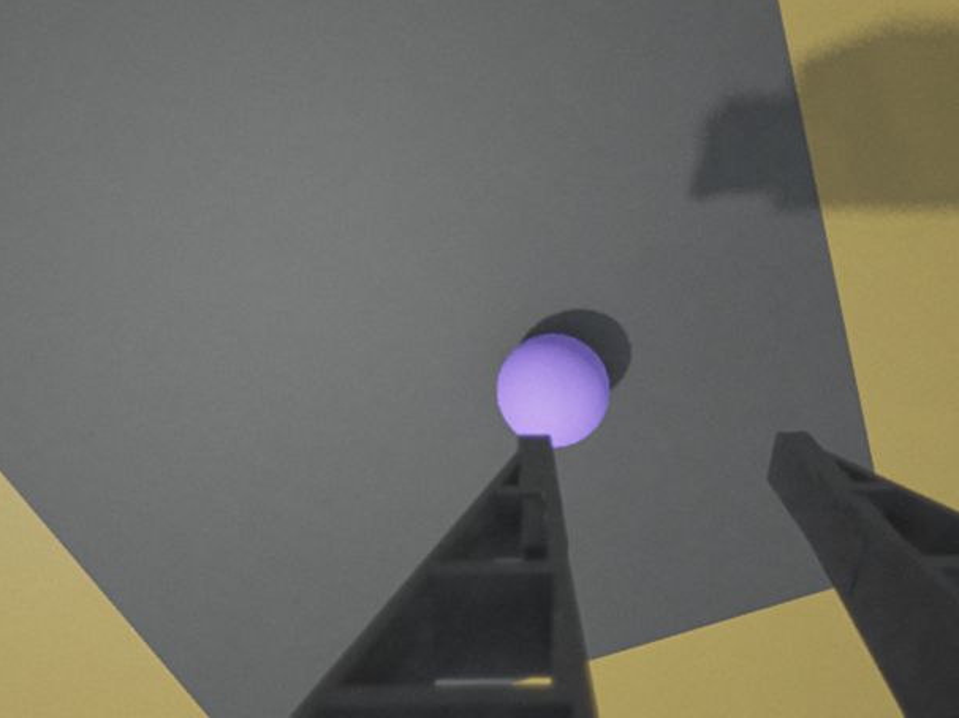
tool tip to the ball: 105 millimeters
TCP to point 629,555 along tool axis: 135 millimeters
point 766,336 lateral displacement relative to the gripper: 82 millimeters to the right
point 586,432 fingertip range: 116 millimeters
